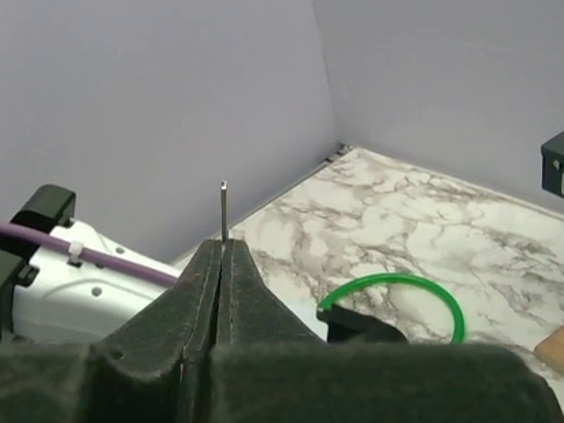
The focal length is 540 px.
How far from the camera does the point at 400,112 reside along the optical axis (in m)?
0.956

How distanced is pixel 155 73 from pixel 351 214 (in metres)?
0.393

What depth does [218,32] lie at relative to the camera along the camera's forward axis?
33.71 inches

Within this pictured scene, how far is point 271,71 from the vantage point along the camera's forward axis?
95.8 cm

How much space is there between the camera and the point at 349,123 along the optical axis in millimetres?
1078

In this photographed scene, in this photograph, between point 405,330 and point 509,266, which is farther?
point 509,266

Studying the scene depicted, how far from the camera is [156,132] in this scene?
0.848m

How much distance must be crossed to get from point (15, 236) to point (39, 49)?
474 mm

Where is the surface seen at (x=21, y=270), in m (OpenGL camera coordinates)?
(-0.146, -0.033, -0.293)

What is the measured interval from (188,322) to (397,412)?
6.1 centimetres

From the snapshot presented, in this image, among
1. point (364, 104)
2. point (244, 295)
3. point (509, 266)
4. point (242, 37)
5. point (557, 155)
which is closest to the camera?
point (244, 295)

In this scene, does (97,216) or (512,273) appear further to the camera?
(97,216)

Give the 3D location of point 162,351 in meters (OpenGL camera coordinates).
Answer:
(-0.017, -0.020, -0.076)

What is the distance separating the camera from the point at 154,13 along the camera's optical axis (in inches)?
30.48

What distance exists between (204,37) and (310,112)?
289 mm

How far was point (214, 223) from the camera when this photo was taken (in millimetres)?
992

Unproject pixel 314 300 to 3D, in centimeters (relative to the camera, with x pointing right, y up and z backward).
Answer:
(4.4, -12.5, -77.1)

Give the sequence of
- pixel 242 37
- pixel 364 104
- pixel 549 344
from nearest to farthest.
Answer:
1. pixel 549 344
2. pixel 242 37
3. pixel 364 104

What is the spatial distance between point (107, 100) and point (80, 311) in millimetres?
544

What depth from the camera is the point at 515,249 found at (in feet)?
2.530

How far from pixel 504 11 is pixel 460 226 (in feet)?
1.023

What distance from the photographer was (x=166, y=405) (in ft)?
0.161

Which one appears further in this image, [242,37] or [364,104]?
[364,104]
